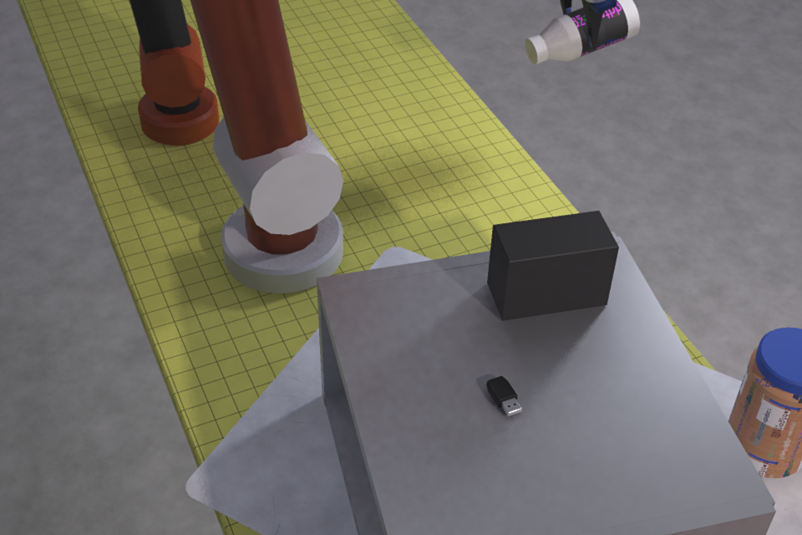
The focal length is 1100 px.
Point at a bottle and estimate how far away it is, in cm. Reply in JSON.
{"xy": [575, 36], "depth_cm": 121.1}
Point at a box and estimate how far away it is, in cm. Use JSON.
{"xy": [551, 264], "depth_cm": 91.5}
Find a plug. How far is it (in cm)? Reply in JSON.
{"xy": [504, 394], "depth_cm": 87.7}
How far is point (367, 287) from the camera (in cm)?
97.8
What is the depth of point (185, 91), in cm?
134.2
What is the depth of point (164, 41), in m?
1.304
